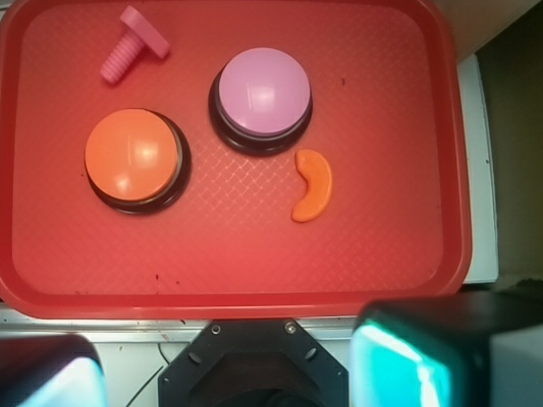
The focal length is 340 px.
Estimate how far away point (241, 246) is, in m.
0.28
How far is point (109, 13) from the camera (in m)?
0.29
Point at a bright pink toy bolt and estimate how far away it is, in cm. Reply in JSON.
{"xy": [131, 46], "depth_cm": 27.3}
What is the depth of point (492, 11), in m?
0.24
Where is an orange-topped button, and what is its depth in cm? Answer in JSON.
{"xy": [134, 159], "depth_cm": 25.2}
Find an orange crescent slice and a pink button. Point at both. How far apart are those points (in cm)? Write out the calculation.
Orange crescent slice: pixel (312, 185), depth ≈ 28.0 cm
Pink button: pixel (263, 97), depth ≈ 25.4 cm
Offset across the image ≈ 7.7 cm
Depth offset = 28.0 - 25.4 = 2.6 cm
Distance = sqrt(offset across the image^2 + depth offset^2) = sqrt(7.7^2 + 2.6^2) = 8.1 cm
